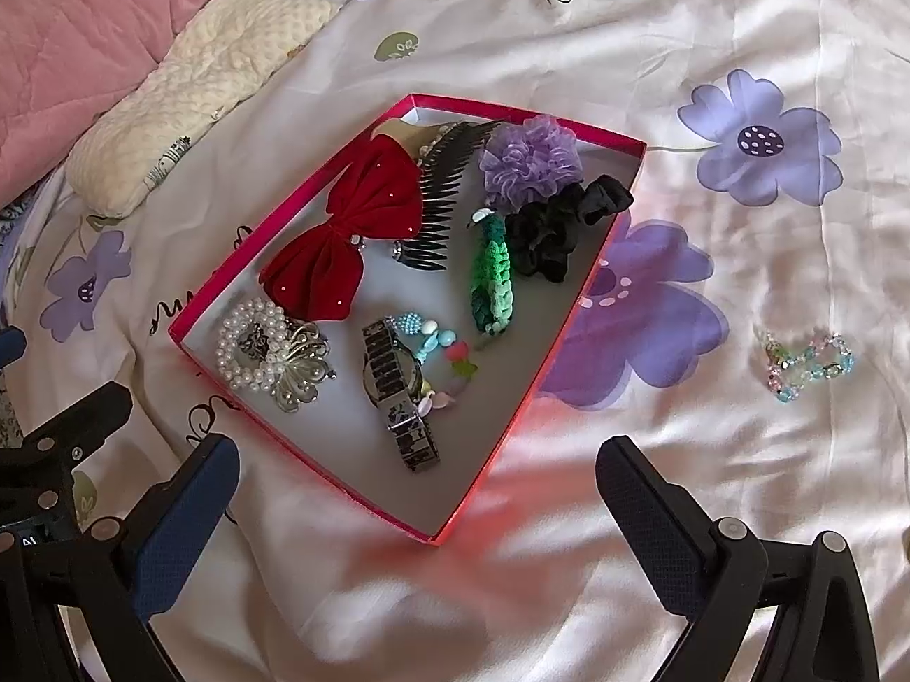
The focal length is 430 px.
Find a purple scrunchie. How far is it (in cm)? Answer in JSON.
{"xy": [531, 157], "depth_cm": 26.4}
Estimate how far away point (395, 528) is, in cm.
17.3
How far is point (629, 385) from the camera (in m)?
0.192
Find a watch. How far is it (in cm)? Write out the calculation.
Pixel: (397, 394)
Opposite edges: (377, 407), (425, 383)
Apparent size = sqrt((425 - 377)^2 + (407 - 383)^2) = 54 px
True size: about 2.5 cm
Distance from the camera = focal length * true size / apparent size = 430 * 2.5 / 54 = 19.9 cm
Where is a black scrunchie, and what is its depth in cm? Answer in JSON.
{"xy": [566, 227], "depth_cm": 21.0}
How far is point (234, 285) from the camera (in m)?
0.278
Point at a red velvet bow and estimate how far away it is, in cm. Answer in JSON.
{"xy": [377, 194], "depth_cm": 25.4}
